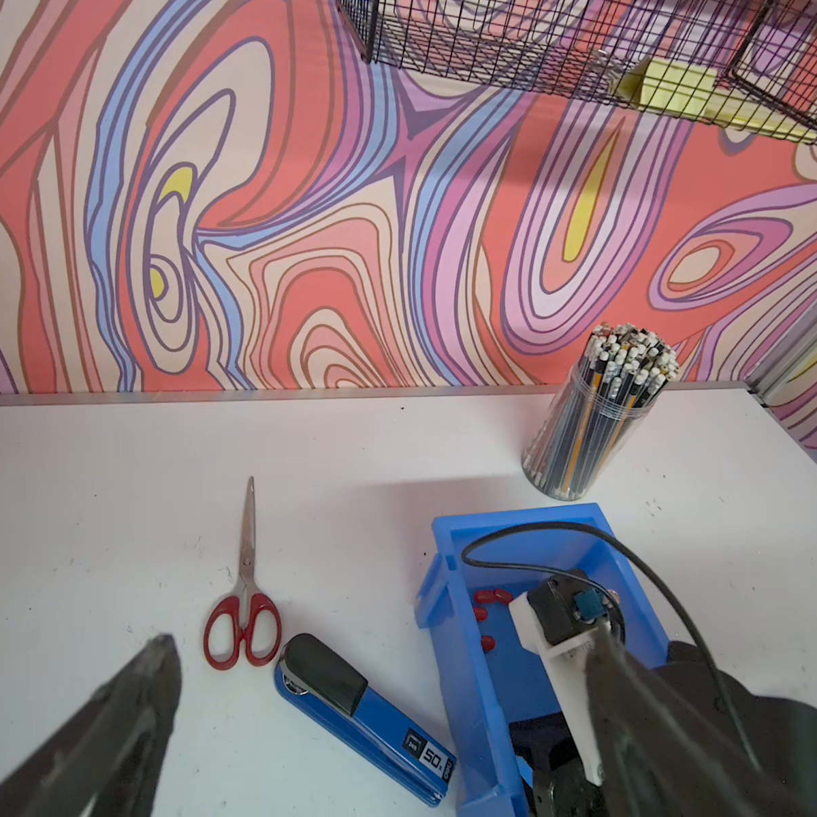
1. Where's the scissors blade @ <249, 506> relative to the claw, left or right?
left
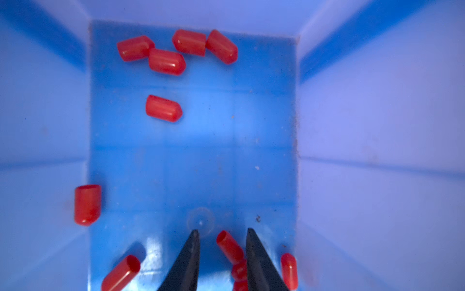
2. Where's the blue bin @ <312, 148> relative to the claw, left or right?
right
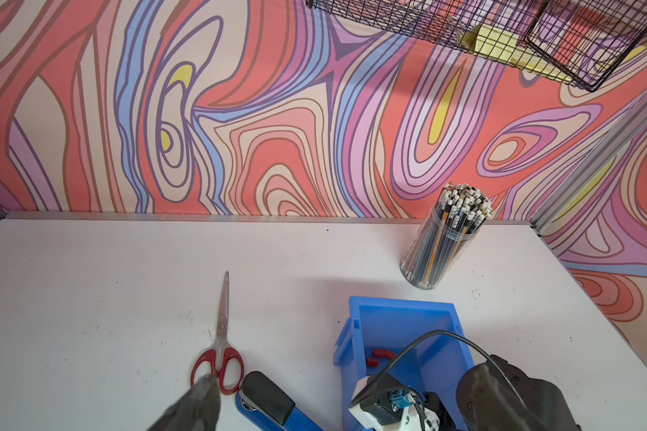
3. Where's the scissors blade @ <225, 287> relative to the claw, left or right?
left
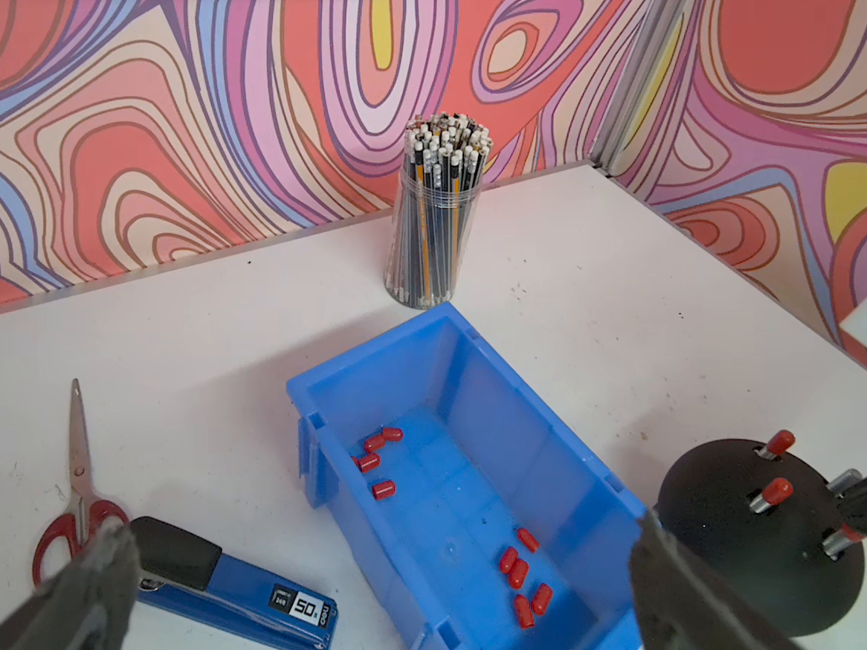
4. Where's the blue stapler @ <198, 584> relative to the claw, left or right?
left
